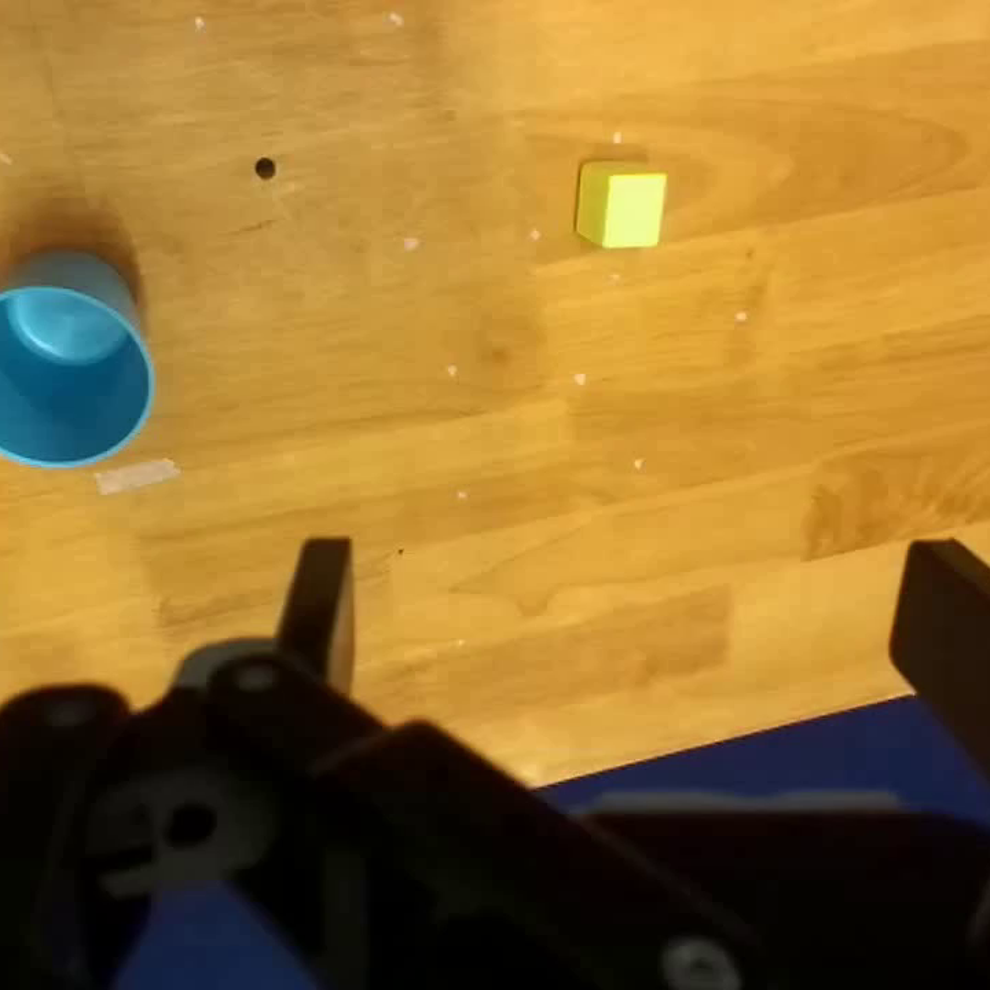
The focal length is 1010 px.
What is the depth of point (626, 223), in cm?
49.4
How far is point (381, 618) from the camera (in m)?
0.595
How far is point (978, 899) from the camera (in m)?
0.080
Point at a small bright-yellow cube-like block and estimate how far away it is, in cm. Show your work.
Location: (637, 209)
Edges: (617, 249), (624, 161)
Size in the image = √((624 − 617)² + (249 − 161)²) = 88 px
True size ≈ 4.1 cm
Depth = focal length × true size ÷ size in the image = 1010 × 4.1 ÷ 88 = 47.1 cm
